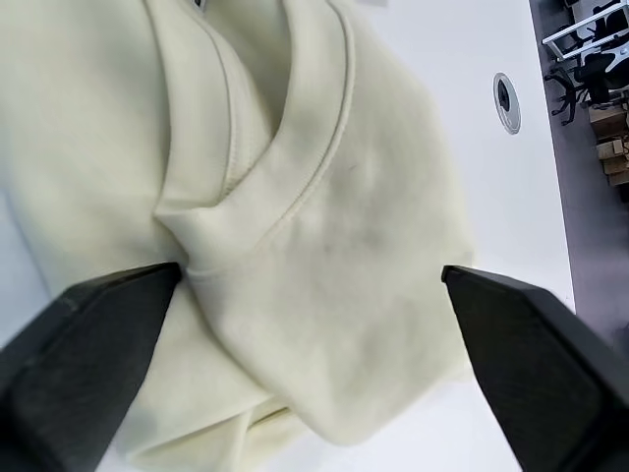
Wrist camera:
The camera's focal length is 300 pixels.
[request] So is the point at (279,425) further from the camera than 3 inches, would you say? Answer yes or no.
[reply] yes
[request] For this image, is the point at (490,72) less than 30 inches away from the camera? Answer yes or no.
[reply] yes
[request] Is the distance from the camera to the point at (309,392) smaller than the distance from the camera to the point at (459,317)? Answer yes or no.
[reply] no
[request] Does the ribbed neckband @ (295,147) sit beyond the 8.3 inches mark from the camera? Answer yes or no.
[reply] no
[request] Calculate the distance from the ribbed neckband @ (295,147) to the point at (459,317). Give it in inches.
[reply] 3.0 inches
